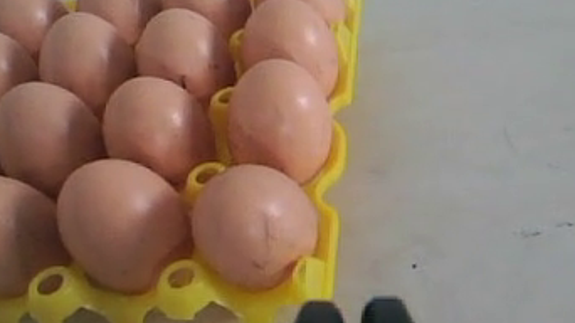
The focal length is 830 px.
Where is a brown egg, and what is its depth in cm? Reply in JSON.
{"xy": [123, 224], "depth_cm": 29.1}
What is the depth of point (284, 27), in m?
0.356
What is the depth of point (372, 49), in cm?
45.4
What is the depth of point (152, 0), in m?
0.407
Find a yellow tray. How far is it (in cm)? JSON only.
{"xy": [61, 291], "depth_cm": 29.0}
